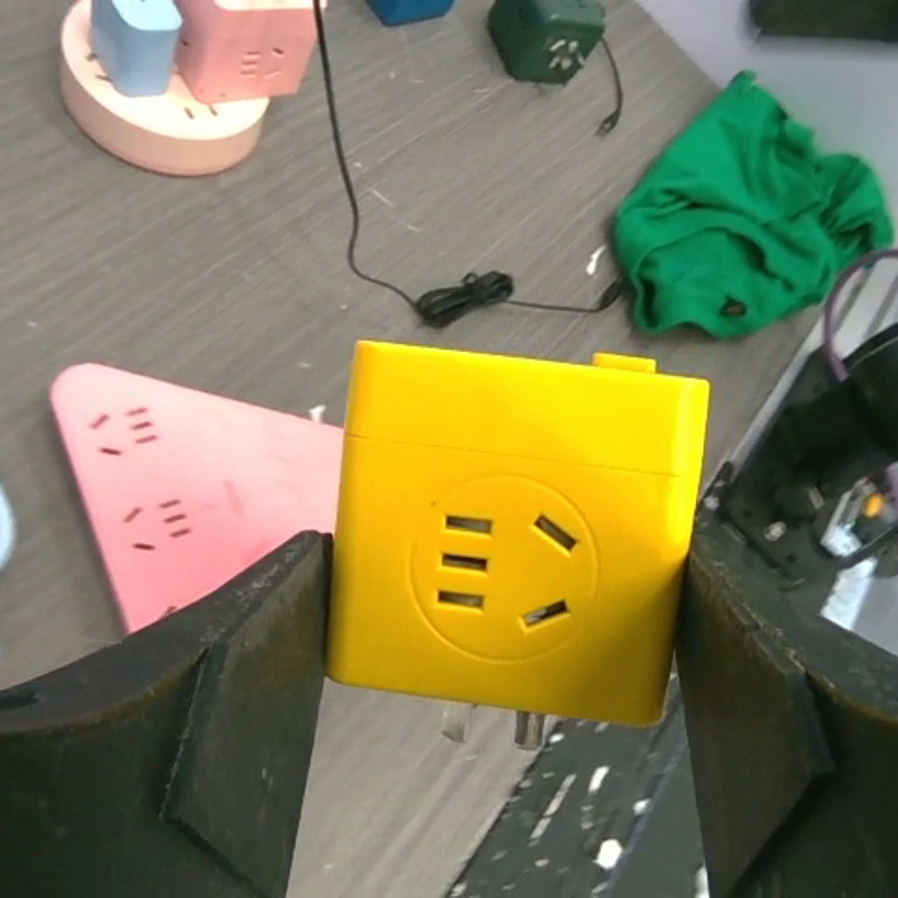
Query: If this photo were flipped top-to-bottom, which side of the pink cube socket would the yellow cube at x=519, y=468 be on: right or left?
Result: right
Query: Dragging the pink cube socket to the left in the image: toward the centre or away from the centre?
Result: away from the centre
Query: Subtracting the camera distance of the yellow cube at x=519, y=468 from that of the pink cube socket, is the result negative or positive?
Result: positive
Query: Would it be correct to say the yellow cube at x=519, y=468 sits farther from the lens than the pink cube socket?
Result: no
